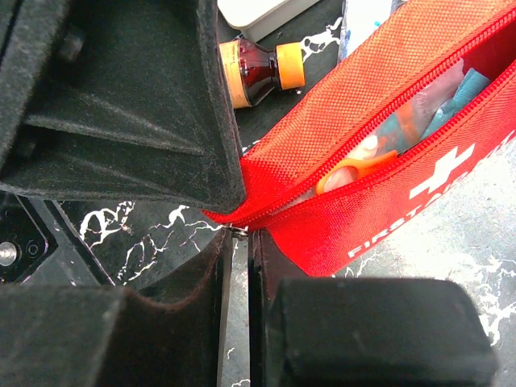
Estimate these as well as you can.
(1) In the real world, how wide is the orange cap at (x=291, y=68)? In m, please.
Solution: 0.016 metres
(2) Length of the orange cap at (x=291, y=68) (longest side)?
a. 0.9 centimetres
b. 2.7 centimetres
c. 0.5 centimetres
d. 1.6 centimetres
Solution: b
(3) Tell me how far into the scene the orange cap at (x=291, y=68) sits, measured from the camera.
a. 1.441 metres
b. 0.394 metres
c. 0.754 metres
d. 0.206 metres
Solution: d
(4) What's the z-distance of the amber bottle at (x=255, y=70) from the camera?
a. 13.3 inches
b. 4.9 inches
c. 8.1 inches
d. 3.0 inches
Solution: c
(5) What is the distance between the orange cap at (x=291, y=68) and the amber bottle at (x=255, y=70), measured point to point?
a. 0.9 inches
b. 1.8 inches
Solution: a
